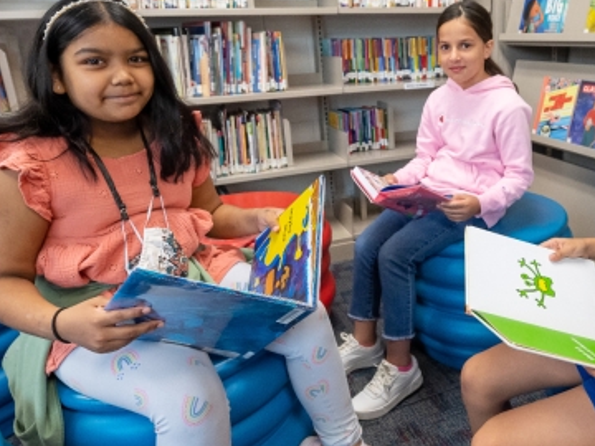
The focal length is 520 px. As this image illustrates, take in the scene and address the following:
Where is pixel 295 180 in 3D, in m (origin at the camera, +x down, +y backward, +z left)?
(-0.24, -3.03, -0.02)

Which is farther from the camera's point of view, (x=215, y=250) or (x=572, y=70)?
(x=572, y=70)

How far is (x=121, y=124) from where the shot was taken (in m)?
1.31

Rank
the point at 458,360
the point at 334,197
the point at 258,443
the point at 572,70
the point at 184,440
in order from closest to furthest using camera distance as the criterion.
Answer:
the point at 184,440
the point at 258,443
the point at 458,360
the point at 572,70
the point at 334,197

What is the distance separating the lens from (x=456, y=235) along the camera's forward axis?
5.30 ft

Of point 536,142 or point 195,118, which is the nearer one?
point 195,118

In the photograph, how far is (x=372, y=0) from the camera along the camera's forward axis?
95.5 inches

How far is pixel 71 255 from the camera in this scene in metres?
1.21

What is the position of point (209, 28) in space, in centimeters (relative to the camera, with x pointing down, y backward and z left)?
(-85, -238, 35)

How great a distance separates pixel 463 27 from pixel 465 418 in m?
1.23

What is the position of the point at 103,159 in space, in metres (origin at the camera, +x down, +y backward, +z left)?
(-0.14, -1.26, 0.39)

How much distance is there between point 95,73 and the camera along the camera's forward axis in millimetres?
1140

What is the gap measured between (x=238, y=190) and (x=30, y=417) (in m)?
1.76

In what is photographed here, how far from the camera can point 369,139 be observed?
2.71m

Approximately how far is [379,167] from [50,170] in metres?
2.06

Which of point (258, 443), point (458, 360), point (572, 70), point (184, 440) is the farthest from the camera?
point (572, 70)

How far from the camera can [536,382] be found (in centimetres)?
100

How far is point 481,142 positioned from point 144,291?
1.20 metres

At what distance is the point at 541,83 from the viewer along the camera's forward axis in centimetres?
232

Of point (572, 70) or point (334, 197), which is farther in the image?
point (334, 197)

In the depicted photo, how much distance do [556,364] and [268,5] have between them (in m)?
2.30

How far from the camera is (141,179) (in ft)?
4.23

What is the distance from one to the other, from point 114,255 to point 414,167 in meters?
1.08
